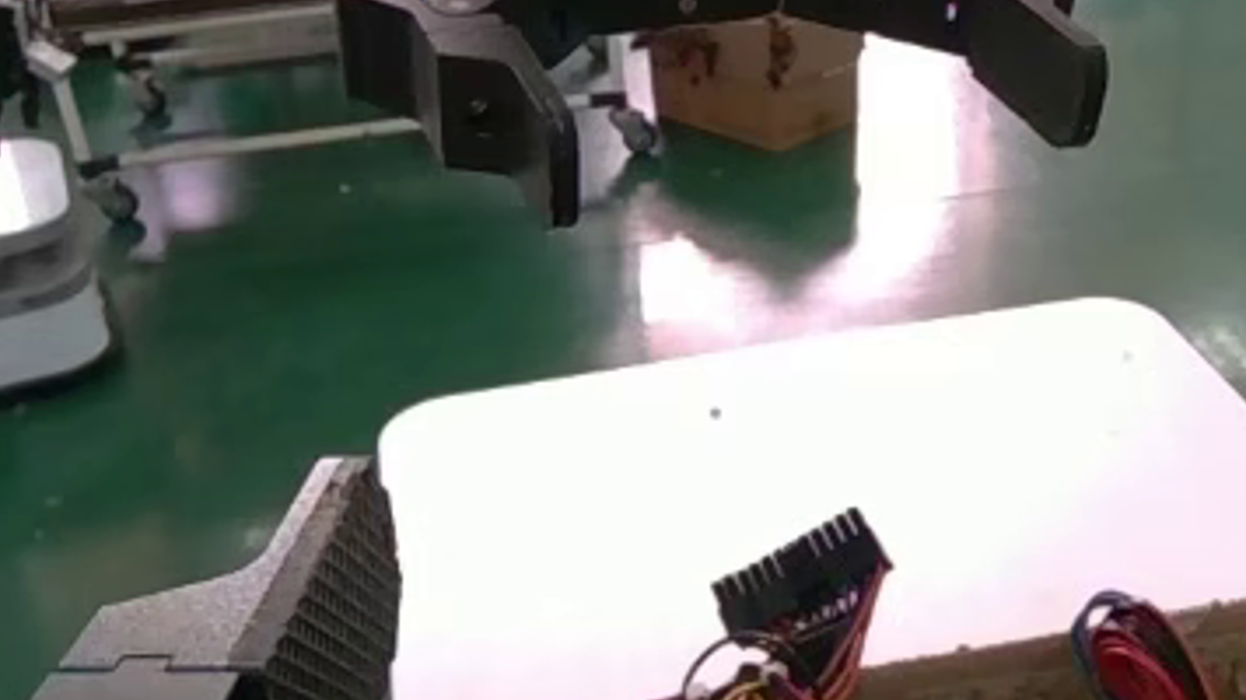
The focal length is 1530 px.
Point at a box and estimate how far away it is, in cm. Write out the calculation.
Location: (747, 78)
Edges: (652, 82), (855, 82)
Size in pixels = 855 - 652 = 203 px
Actual size ≈ 42.1 cm
Distance = focal length × actual size / size in pixels = 1530 × 42.1 / 203 = 317.3 cm
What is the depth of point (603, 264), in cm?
276.3
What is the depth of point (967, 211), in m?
2.909
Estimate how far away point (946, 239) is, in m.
2.801
